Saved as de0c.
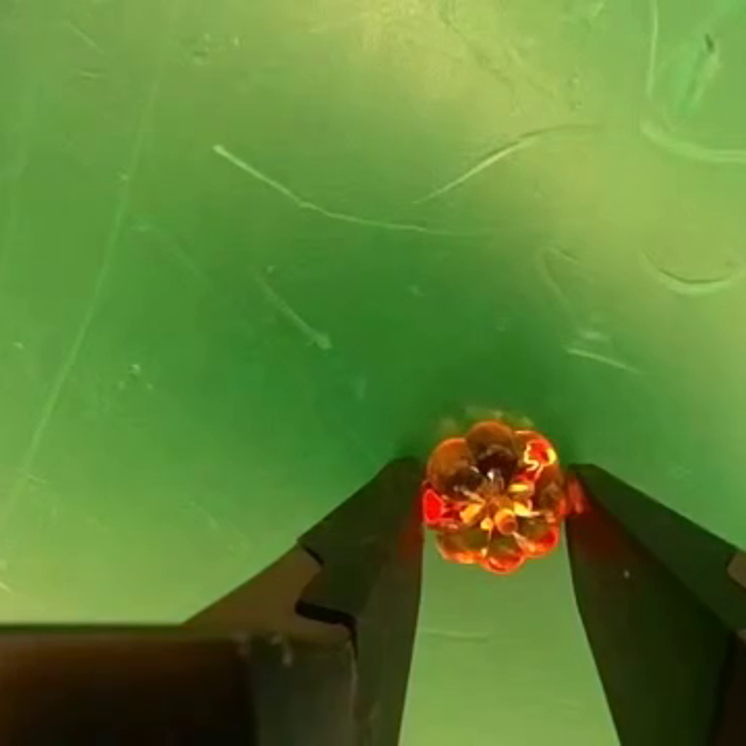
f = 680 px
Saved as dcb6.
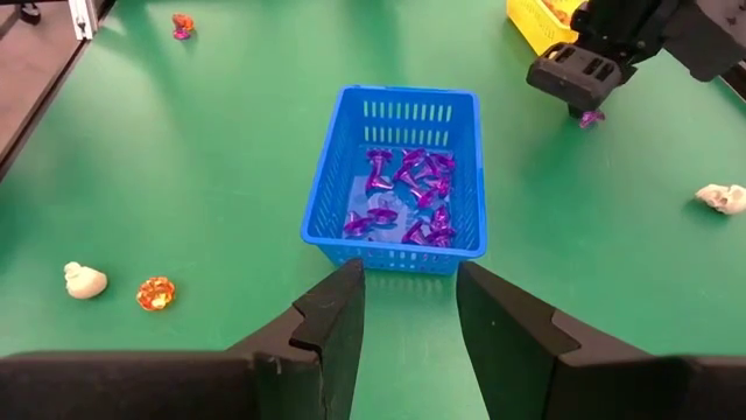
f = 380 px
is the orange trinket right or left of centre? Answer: left
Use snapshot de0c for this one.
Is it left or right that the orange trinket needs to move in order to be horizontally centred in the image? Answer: left
